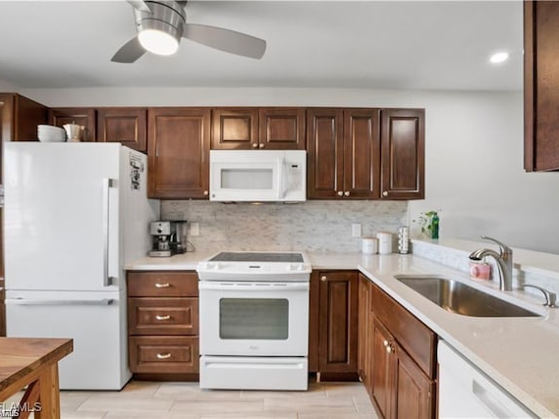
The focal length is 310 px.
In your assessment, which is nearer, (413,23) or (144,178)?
(413,23)

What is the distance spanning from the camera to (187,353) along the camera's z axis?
7.35 ft

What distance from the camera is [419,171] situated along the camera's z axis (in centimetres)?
252

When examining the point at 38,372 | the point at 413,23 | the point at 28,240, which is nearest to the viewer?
the point at 38,372

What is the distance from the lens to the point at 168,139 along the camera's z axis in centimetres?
256

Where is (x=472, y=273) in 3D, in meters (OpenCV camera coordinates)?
(1.07, 0.35, 1.68)

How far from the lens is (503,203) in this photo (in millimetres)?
2832

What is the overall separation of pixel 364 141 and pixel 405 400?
1.85 metres

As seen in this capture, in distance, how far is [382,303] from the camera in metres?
1.68

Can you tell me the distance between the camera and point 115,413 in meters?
1.96

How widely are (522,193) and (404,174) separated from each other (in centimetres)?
128

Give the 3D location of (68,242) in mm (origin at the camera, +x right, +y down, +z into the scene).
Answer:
(-1401, 222, 2094)

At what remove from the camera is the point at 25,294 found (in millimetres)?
2122

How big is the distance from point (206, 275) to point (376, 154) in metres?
1.64

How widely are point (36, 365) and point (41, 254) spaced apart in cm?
147

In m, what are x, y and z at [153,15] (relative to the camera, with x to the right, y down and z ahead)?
(-0.60, -0.92, 1.49)

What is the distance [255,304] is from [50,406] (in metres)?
1.27

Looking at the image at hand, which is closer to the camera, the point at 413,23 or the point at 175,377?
the point at 413,23

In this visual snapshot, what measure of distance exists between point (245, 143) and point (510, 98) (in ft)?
8.07

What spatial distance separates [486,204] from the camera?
283 cm

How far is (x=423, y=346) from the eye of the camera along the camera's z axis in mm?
1162

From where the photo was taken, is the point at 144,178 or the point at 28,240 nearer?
the point at 28,240

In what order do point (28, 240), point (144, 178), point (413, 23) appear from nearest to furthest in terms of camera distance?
point (413, 23) < point (28, 240) < point (144, 178)
